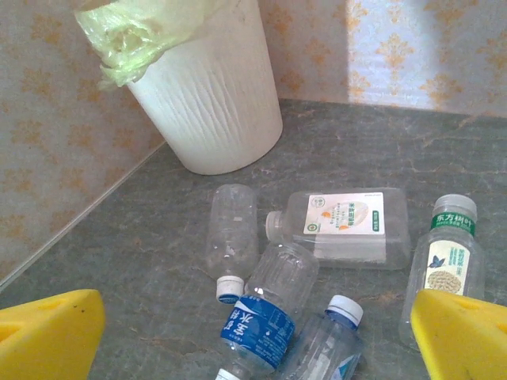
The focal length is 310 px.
Question: If columns are counted from the image's right edge, is the white-labelled bottle @ <447, 264>'s column number minus the blue-labelled bottle @ <259, 328>'s positive or negative?
Answer: negative

Question: To tow the white-labelled bottle @ <447, 264> over to the blue-labelled bottle @ <259, 328>, which way should the robot drag it, right or left?
Answer: left

Question: Suppose the gripper picks items starting from the bottom of the frame and working up. Which of the white-labelled bottle @ <447, 264> or the blue-labelled bottle @ <259, 328> does it pick second?
Answer: the white-labelled bottle

